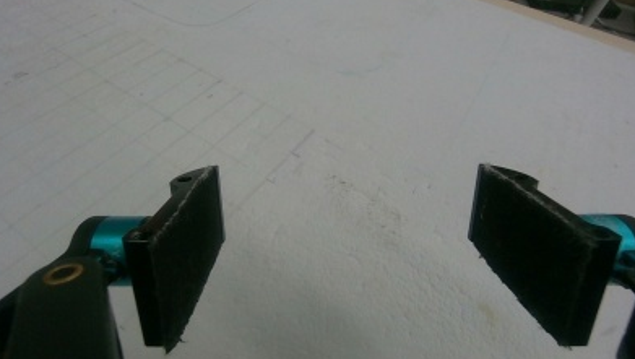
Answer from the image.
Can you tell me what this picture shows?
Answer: Two dark gripper fingers with teal parts are held over a white, slightly marked surface that has faint grid lines on its left side.
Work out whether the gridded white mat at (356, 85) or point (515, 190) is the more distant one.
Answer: The gridded white mat at (356, 85).
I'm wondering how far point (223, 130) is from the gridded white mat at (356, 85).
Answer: 4.0 in.
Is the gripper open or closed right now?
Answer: It is open.
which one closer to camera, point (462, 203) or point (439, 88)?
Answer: Point (462, 203).
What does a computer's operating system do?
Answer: It manages the computer's hardware and lets other programs run on it.
